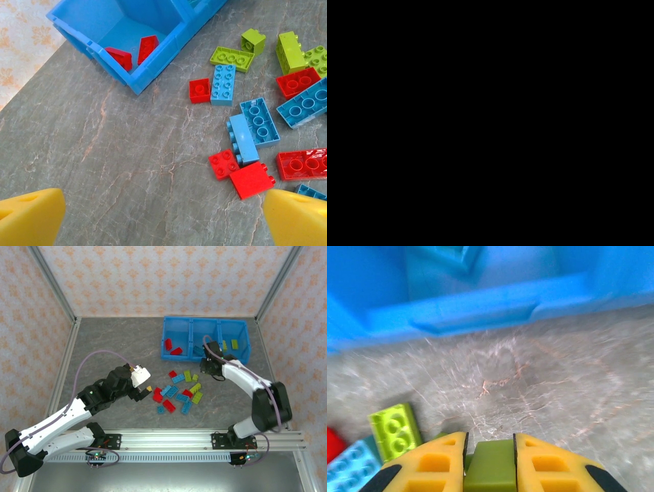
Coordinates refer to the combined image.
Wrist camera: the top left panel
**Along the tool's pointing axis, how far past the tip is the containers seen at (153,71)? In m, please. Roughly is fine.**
0.28 metres

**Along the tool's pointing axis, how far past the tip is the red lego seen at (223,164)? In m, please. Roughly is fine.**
0.14 metres

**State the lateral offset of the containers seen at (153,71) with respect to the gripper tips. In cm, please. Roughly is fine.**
left: 2 centimetres

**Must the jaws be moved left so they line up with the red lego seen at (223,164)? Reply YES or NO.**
NO

